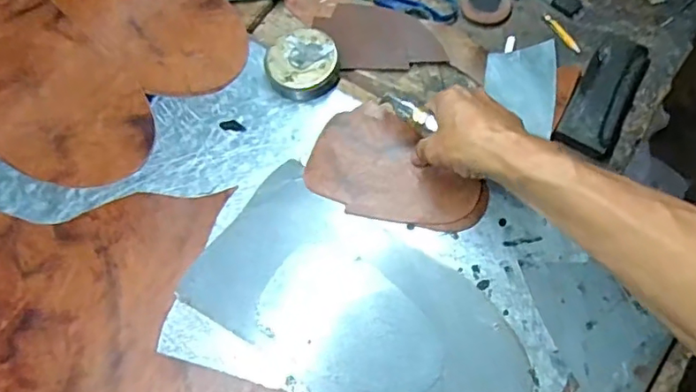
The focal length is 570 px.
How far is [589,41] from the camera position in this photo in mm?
633

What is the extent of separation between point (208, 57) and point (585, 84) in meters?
0.40

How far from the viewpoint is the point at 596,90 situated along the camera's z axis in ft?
1.95

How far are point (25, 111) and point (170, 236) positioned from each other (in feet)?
0.70

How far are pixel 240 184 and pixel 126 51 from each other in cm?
21.1

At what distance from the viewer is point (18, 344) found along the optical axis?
50.2cm

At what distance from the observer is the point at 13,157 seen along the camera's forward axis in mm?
581

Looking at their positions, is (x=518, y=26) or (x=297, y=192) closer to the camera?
(x=297, y=192)

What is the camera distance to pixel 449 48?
626 millimetres

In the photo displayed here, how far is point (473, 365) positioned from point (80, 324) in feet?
1.13

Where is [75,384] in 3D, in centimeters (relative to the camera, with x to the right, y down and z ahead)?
(-23.0, 15.9, 48.3)

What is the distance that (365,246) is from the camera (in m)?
0.53

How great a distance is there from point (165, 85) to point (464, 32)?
331mm

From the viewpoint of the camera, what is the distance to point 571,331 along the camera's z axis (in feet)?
1.56

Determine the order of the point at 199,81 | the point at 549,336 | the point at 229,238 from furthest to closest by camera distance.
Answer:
the point at 199,81, the point at 229,238, the point at 549,336

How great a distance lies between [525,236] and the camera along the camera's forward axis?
0.51 metres

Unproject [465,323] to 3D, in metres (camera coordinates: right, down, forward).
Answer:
(0.100, 0.109, 0.489)

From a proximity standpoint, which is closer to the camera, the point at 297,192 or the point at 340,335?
the point at 340,335

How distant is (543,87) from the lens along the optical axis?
1.961 feet

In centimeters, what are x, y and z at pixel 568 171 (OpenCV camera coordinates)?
(15.3, -1.7, 39.6)

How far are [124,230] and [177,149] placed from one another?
9.7cm

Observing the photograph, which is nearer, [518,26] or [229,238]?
[229,238]

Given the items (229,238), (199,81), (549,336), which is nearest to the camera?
(549,336)
